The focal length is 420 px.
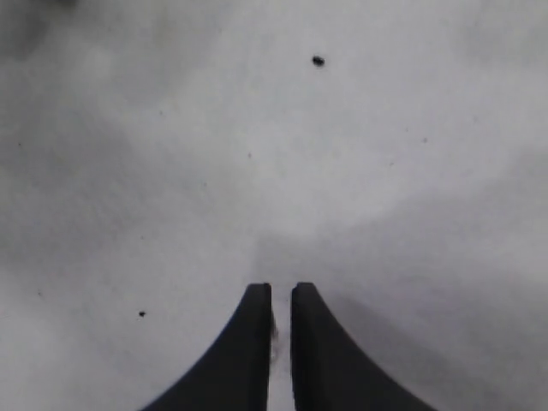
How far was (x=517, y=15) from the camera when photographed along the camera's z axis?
0.122m

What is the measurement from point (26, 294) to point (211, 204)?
0.085 meters

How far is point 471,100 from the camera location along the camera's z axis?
4.97 inches

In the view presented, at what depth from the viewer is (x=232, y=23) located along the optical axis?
14.1cm

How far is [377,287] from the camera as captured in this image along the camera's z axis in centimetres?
13.5

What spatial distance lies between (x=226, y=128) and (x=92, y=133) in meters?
0.051

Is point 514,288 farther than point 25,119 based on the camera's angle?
No

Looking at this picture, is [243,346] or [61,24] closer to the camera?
[243,346]

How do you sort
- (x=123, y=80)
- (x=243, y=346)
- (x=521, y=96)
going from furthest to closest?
1. (x=123, y=80)
2. (x=521, y=96)
3. (x=243, y=346)

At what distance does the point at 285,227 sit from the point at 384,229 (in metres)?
0.032

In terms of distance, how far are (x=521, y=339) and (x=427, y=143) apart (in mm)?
65

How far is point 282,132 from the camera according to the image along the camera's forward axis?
13.9cm

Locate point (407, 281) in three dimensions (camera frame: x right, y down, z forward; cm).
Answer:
(4.1, 3.0, 13.3)

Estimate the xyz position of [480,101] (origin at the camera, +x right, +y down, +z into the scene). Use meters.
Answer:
(0.060, -0.025, 0.126)

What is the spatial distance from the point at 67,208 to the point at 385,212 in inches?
4.56

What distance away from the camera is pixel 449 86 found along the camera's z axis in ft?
0.418

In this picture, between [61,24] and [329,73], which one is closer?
[329,73]

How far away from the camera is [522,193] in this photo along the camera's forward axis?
0.124m

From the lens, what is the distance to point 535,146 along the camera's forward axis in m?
0.123

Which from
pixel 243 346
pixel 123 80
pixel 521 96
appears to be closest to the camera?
pixel 243 346

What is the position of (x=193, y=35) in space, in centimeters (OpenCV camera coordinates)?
(-2.9, -5.2, 14.4)

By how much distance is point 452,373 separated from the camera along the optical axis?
0.432ft
